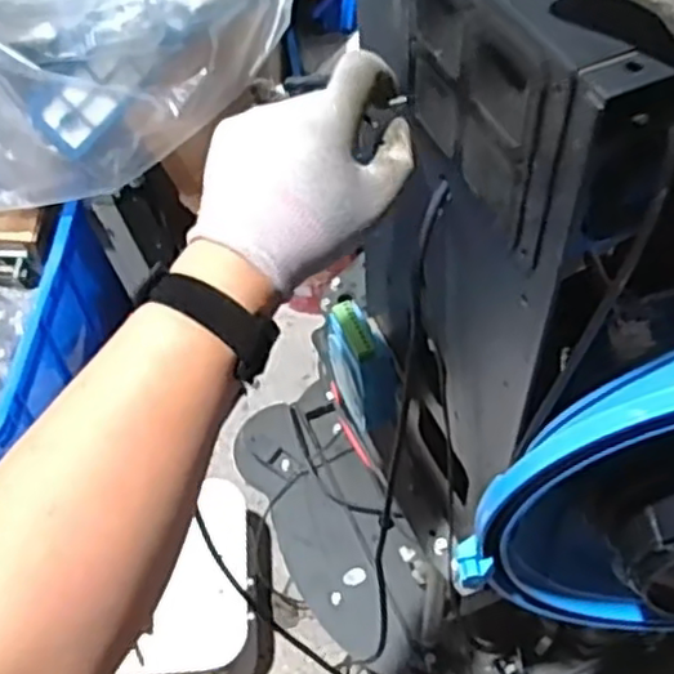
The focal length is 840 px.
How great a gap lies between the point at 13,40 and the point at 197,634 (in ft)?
2.52

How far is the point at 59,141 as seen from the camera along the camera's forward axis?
3.465ft

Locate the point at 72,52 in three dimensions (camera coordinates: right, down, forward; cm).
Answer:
(-33.5, -36.1, 104.1)

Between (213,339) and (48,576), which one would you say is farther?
(213,339)

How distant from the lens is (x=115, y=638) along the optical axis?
362 mm

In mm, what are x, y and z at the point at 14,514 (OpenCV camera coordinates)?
(-139, 76, 356)

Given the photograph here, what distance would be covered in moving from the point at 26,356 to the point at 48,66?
0.36 metres

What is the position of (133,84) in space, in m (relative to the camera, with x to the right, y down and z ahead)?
(-0.272, -0.337, 1.100)

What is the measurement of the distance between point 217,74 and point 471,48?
0.80 m

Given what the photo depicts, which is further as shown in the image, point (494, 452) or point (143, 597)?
point (494, 452)

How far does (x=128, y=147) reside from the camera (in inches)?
43.86

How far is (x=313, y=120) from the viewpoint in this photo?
0.43 m

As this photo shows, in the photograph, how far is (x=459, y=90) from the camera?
40.4cm

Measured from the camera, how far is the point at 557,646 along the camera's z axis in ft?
3.01

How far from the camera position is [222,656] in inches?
39.24

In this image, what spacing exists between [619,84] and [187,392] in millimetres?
226

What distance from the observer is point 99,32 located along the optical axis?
3.332 ft

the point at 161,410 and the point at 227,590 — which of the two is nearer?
the point at 161,410

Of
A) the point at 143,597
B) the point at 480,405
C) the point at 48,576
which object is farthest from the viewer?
the point at 480,405

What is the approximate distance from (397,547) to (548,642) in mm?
187

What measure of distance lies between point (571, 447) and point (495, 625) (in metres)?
0.52

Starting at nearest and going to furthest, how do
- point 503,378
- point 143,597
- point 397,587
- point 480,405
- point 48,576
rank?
point 48,576 < point 143,597 < point 503,378 < point 480,405 < point 397,587

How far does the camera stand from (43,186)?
110.2cm
